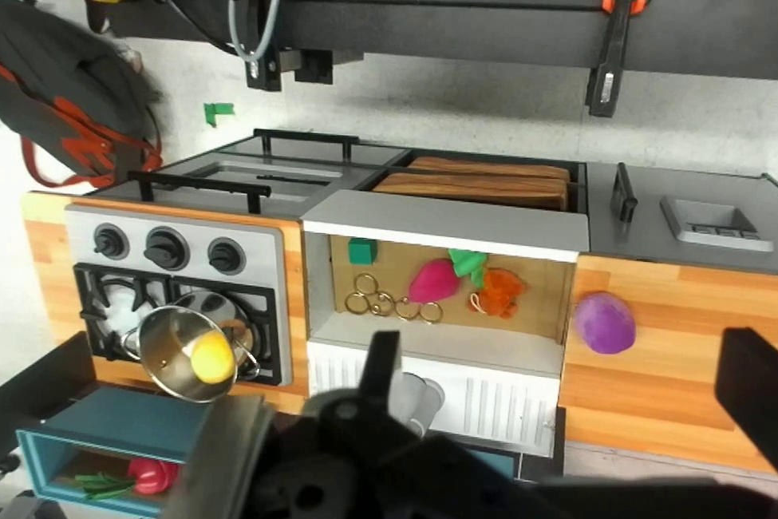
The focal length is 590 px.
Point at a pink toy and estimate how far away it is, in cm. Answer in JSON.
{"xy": [435, 284], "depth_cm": 76.1}
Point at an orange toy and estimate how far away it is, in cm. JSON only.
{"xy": [502, 284], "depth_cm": 74.7}
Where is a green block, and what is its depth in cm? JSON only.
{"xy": [360, 246], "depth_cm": 77.6}
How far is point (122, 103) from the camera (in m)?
1.241
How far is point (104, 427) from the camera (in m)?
0.761
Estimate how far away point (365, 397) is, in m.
0.122
